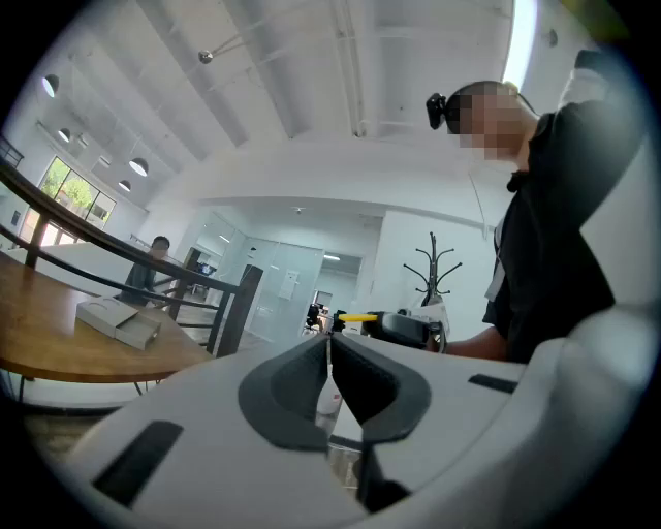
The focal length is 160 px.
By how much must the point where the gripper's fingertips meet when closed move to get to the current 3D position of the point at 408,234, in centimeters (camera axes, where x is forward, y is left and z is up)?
(134.9, -76.4, 34.6)

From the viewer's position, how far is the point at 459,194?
1.435 m

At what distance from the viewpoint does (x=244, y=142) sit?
2812 mm

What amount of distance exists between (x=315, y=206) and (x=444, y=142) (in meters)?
2.237

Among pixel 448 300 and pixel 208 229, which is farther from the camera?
pixel 208 229

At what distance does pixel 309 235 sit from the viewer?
12.972ft

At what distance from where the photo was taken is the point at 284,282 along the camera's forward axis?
376.4 cm

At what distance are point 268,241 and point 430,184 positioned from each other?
13.228 ft

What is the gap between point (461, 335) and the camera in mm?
1124

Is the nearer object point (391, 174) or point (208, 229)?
point (391, 174)

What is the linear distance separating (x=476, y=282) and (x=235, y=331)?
8.404ft

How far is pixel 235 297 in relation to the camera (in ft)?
5.018

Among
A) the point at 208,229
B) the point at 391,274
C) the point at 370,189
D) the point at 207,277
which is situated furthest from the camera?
the point at 208,229

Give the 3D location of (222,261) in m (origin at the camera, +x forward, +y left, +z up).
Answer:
(3.842, 3.041, 0.034)

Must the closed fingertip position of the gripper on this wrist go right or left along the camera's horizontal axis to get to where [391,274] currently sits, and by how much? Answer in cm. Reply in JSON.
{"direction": "right", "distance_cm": 54.5}

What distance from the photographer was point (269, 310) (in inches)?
142.29

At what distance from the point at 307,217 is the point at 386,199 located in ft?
9.415

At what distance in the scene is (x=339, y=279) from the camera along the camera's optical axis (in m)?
3.967

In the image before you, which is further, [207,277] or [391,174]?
[391,174]

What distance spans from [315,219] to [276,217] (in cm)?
124.0

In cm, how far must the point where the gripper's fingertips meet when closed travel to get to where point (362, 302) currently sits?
324.3

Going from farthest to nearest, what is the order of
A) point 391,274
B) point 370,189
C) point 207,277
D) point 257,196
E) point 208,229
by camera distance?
point 208,229 > point 257,196 > point 370,189 > point 391,274 > point 207,277

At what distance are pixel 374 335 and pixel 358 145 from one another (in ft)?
8.461

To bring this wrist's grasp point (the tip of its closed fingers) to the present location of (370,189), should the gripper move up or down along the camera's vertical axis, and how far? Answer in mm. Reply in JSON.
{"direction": "up", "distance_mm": 890}

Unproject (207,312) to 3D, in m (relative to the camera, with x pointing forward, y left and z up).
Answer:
(3.306, 3.215, -1.280)

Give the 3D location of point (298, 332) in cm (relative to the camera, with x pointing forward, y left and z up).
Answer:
(335.3, 74.3, -158.2)

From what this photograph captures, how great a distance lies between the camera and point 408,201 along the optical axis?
4.972 ft
